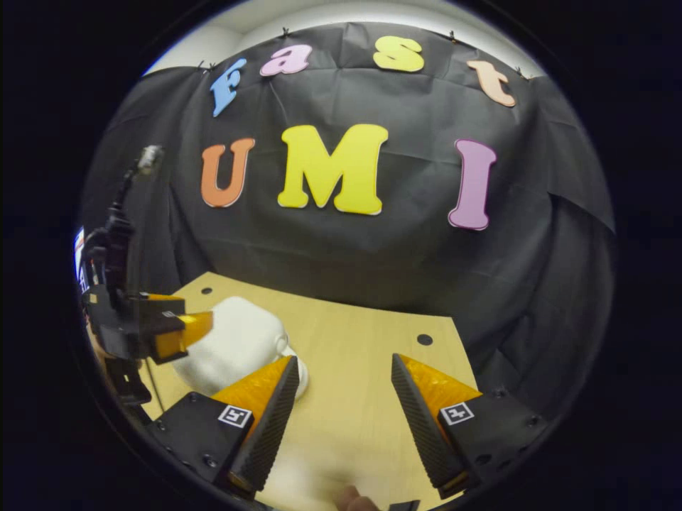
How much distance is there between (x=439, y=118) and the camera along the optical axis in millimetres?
552

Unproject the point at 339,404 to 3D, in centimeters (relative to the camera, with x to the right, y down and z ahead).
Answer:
(-0.2, 36.0, 40.5)

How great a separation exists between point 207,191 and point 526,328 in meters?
1.477

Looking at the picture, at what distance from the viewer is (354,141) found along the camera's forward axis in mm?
642

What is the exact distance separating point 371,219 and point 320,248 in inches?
8.14

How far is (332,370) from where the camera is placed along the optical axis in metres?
0.510

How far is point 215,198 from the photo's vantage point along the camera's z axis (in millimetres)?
826

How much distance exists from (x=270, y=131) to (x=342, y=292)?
714 mm

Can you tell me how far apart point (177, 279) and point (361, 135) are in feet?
3.745

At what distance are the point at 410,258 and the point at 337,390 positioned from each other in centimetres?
49.7

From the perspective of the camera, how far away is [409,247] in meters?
0.715

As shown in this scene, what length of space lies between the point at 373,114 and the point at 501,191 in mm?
476

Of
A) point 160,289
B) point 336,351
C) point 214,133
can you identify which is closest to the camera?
point 336,351

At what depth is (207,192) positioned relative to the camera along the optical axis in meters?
0.826

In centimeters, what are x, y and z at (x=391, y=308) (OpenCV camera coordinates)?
(18.5, 21.3, 80.7)

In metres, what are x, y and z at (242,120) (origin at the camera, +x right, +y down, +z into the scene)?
(-0.366, -0.594, 0.687)

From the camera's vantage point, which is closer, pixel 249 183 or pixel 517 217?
pixel 517 217

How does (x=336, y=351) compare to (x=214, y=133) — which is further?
(x=214, y=133)

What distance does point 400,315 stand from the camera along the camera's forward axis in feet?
2.496

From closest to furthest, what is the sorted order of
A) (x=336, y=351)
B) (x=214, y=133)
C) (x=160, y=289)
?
(x=336, y=351), (x=214, y=133), (x=160, y=289)

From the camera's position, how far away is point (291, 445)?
0.287 meters

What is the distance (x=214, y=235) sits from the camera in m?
0.890

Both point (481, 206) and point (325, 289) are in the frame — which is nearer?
point (481, 206)
